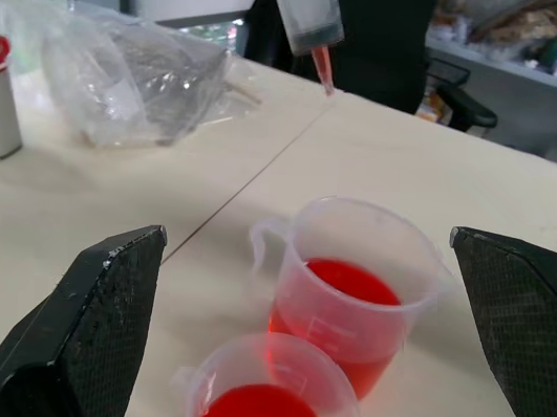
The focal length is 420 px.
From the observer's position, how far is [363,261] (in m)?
0.28

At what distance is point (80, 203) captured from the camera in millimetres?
367

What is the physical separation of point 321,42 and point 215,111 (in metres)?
0.31

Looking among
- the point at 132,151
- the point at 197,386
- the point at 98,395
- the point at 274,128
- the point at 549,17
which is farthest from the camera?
the point at 549,17

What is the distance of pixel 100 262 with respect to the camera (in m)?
0.07

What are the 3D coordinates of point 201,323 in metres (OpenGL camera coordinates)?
(-0.052, -0.079, -0.282)

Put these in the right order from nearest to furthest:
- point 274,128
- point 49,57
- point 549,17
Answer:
point 49,57
point 274,128
point 549,17

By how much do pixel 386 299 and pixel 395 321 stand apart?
0.04 meters

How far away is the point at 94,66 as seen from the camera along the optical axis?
1.227 ft

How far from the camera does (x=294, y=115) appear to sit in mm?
598

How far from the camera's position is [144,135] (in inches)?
16.96

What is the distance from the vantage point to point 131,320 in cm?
7.9

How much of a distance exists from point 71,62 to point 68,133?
0.379ft

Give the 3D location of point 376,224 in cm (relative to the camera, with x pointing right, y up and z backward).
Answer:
(6.4, -1.1, -27.3)

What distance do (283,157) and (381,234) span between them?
0.801ft

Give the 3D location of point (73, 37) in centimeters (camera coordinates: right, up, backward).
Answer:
(-18.4, 15.5, -36.5)

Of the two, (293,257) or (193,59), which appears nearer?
(293,257)

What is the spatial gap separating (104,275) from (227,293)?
0.25 m

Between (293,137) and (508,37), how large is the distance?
48.35 inches

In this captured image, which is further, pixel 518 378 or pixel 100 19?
pixel 100 19

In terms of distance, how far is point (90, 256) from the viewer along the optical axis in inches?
2.89

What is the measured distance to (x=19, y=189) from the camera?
1.208 ft

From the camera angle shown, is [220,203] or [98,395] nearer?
[98,395]
